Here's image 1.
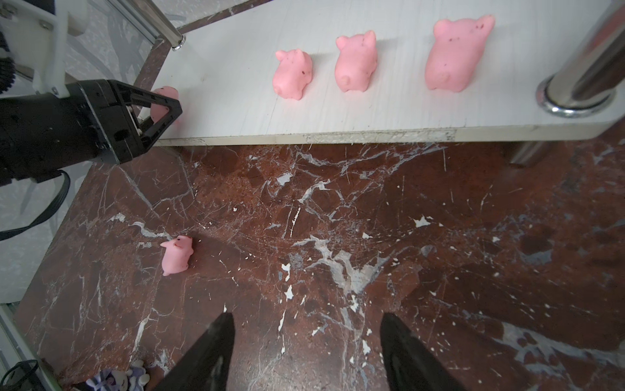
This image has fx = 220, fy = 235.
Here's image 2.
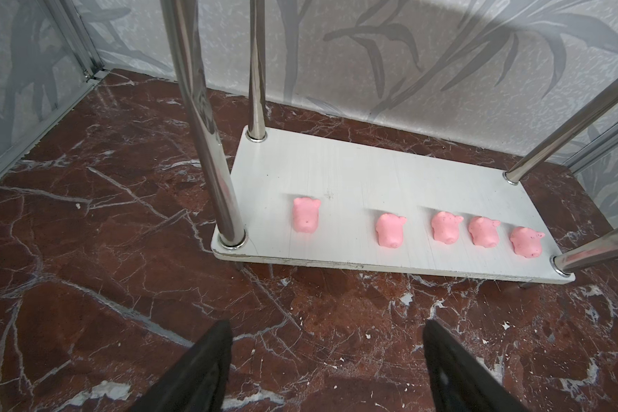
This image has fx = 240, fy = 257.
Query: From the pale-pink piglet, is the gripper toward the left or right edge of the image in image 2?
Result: Left
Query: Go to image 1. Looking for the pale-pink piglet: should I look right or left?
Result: Left
